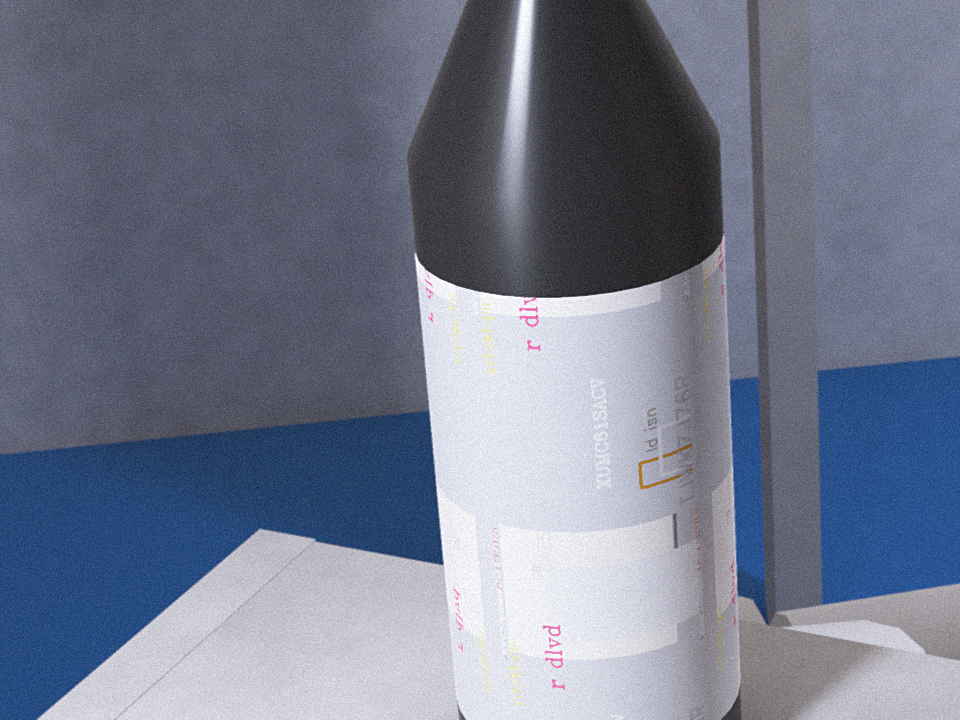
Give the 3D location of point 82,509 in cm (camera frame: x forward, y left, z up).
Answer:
(383.6, 63.2, -23.8)

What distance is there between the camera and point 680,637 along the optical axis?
0.518 m

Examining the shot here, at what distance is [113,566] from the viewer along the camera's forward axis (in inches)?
143.85

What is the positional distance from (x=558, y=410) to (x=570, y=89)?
2.60 inches

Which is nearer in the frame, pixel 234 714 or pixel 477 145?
pixel 477 145

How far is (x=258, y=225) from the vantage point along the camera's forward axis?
391.8 cm

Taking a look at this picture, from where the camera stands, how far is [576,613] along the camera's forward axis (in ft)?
1.673

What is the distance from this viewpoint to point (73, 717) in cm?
58.5

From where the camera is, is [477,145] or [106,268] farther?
[106,268]

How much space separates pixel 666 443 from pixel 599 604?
3.8 centimetres

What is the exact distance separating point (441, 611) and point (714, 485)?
0.417ft

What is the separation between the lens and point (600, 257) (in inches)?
18.80

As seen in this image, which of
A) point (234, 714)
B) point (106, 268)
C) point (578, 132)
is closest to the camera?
point (578, 132)

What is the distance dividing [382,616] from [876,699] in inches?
5.13

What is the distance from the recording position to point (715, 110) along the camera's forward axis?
3.901 m

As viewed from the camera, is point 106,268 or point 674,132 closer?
point 674,132

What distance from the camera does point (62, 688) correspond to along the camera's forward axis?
10.958ft

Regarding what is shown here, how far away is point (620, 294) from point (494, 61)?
0.173 feet

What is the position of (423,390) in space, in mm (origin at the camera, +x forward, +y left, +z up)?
(4059, 95, -51)

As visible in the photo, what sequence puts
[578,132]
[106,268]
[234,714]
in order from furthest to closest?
[106,268]
[234,714]
[578,132]

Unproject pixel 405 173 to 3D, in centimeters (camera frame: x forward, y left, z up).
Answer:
(390.2, 12.1, 30.2)

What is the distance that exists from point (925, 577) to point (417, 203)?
3.034m

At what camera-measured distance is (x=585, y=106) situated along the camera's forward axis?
47.2cm
